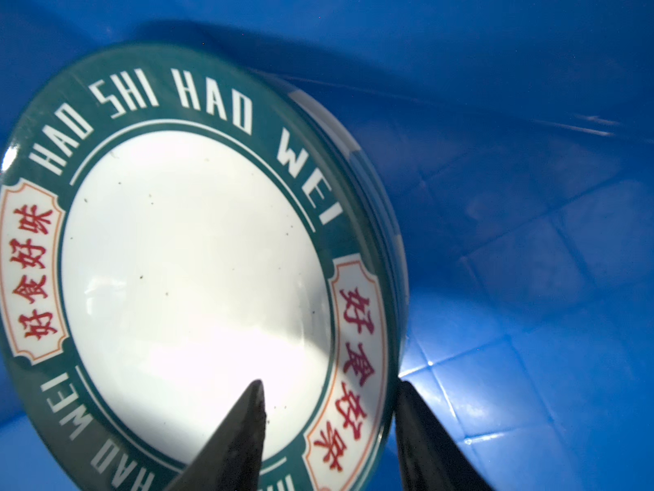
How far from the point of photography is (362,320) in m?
0.09

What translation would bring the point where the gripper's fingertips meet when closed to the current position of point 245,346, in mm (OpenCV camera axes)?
(-36, -7, 28)

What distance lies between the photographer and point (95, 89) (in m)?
0.11

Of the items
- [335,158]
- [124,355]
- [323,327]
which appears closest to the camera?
[335,158]

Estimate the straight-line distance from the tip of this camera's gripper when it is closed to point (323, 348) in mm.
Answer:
17

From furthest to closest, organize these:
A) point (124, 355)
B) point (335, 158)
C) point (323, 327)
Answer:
point (124, 355) → point (323, 327) → point (335, 158)

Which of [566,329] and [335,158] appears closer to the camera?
[335,158]

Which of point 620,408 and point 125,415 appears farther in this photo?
point 125,415

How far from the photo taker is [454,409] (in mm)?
128

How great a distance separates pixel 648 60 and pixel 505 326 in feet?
0.33

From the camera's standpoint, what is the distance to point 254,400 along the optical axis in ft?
0.28

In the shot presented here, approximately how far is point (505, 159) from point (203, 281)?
0.447 feet

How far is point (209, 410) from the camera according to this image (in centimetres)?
13.5

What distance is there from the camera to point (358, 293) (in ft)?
0.31

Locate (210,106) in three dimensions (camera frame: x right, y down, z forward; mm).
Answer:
(-42, -46, 98)

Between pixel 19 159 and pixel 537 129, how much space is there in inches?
8.74

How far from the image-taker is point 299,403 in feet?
0.38

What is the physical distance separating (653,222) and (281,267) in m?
0.14

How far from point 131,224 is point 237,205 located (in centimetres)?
5.9

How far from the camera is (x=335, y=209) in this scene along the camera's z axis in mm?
90

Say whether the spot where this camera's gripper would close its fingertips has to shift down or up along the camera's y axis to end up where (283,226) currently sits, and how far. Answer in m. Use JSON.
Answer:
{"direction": "up", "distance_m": 0.055}

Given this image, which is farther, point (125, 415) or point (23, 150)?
point (125, 415)

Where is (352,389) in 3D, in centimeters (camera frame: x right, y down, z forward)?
(0.9, 4.9, 10.2)

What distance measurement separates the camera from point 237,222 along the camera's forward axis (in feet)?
0.37

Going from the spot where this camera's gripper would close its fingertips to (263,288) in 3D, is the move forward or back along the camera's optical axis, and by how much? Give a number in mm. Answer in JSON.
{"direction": "forward", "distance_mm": 20}

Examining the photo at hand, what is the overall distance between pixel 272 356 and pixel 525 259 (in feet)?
0.37

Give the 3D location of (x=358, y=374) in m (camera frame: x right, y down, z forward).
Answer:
(0.011, 0.043, 0.099)
